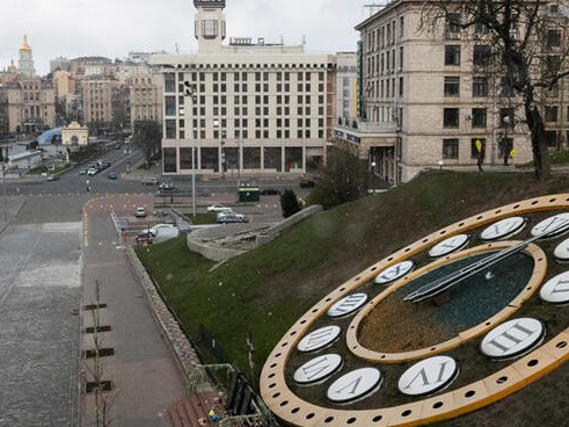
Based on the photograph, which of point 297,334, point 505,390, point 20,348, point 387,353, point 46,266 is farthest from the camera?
point 46,266

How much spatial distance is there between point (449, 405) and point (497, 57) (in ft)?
74.9

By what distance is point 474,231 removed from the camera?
2506 centimetres

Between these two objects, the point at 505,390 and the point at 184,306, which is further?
the point at 184,306

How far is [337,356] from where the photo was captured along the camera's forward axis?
20861 mm

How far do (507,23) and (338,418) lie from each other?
17.1 meters

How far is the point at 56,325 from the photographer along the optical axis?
33339 millimetres

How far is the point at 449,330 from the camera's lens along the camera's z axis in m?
19.6

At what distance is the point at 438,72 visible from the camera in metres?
66.2

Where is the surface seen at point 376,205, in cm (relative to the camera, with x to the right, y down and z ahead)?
(446, -38, 3421)

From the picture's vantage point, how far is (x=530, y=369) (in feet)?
54.1

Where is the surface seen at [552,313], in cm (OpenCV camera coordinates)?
(673, 251, 1801)

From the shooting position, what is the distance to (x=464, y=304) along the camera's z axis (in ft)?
67.5

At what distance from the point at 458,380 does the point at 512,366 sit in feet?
4.39

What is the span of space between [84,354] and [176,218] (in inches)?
1523

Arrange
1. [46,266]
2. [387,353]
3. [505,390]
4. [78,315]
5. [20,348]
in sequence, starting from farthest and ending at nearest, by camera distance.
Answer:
[46,266]
[78,315]
[20,348]
[387,353]
[505,390]

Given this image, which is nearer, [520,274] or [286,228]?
[520,274]

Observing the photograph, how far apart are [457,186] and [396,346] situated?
11.9 m

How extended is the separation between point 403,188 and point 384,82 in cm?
4431

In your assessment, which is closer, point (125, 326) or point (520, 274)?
point (520, 274)

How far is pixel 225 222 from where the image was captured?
64448 mm

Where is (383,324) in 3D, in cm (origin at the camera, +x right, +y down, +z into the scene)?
(299, 337, 2153)

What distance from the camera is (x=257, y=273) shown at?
3292 centimetres
